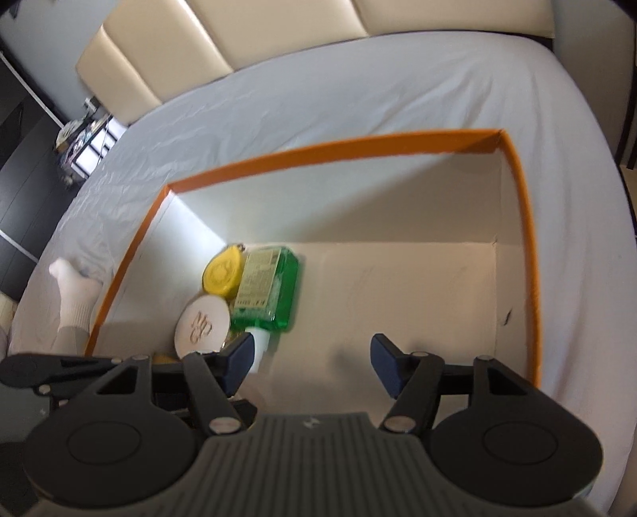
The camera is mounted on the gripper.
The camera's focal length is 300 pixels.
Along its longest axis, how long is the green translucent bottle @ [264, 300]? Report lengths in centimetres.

7.6 centimetres

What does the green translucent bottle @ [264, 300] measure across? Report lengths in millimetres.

51 millimetres

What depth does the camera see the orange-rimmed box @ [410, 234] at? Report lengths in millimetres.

243 millimetres

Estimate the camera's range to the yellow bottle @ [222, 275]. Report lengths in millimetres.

303 millimetres

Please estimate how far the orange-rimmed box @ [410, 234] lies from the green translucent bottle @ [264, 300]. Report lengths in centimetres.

13.7 centimetres

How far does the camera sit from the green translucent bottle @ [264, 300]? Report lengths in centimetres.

25.2 centimetres

